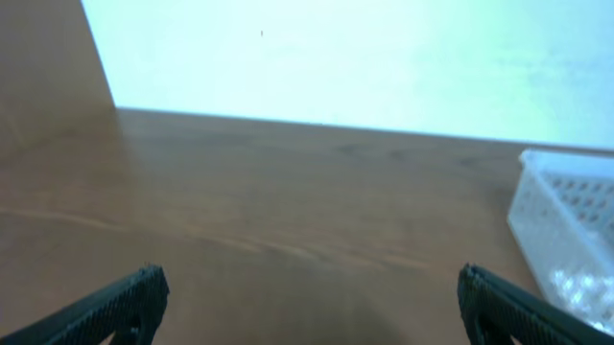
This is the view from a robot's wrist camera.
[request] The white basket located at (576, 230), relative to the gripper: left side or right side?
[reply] Right.
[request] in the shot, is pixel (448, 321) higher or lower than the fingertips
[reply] Lower.
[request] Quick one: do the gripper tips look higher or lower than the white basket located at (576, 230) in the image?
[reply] Lower.
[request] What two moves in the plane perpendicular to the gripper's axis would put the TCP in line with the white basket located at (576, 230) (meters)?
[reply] Right: 0.211 m / down: 0.075 m.
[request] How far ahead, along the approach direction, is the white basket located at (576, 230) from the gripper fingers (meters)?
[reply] 0.128 m.
